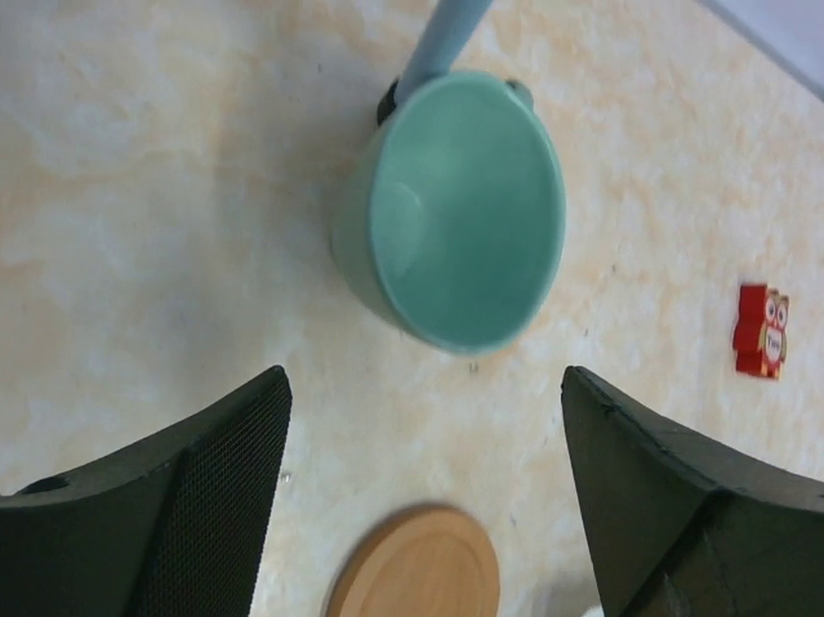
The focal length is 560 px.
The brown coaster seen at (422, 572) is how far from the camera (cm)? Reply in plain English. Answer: The brown coaster seen at (422, 572) lies at roughly 24.2 centimeters from the camera.
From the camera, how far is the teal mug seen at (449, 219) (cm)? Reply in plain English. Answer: The camera sees the teal mug seen at (449, 219) at a depth of 22.9 centimeters.
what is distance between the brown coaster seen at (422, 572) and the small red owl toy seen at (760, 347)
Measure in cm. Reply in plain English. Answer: A straight line from the brown coaster seen at (422, 572) to the small red owl toy seen at (760, 347) would be 32.4 centimeters long.
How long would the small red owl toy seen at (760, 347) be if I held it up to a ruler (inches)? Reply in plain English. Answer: The longest measurement of the small red owl toy seen at (760, 347) is around 2.7 inches.
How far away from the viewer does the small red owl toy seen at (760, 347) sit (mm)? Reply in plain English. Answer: The depth of the small red owl toy seen at (760, 347) is 421 millimeters.
